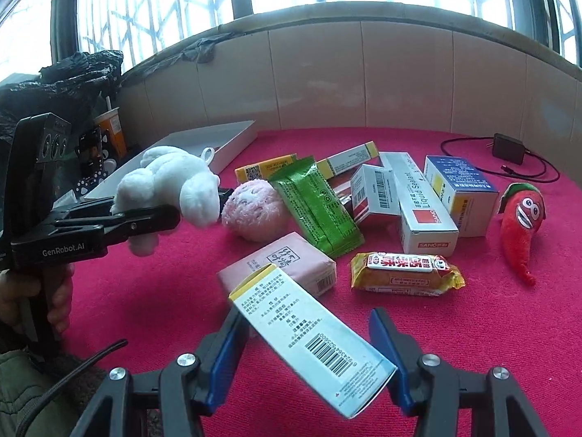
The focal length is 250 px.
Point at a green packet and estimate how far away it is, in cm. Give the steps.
Position in the image: (316, 209)
Edge pixels: (287, 165), (345, 253)
Span in pixels = sqrt((345 - 287)^2 + (253 - 165)^2) = 105 px
Real span ≈ 9.6 cm
Distance from the camera = focal length * real span / span in pixels = 250 * 9.6 / 105 = 22.9 cm
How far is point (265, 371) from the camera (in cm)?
14.1
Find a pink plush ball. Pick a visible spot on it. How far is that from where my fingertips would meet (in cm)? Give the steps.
Where the fingertips would meet: pixel (309, 315), depth ≈ 12.9 cm
Pink plush ball: pixel (255, 211), depth ≈ 21.5 cm
Ahead = object depth - fingertip depth = 21.5 - 12.9 = 8.6 cm
Right of the fingertips ≈ -4.7 cm
Down from the fingertips ≈ -6.6 cm
Straight-line distance = sqrt(ahead^2 + right^2 + down^2) = sqrt(8.6^2 + (-4.7)^2 + (-6.6)^2) = 11.8 cm
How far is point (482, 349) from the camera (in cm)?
12.7
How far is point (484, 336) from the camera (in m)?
0.134
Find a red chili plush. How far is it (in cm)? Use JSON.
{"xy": [520, 225], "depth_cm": 16.8}
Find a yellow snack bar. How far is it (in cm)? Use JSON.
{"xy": [406, 277], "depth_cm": 16.5}
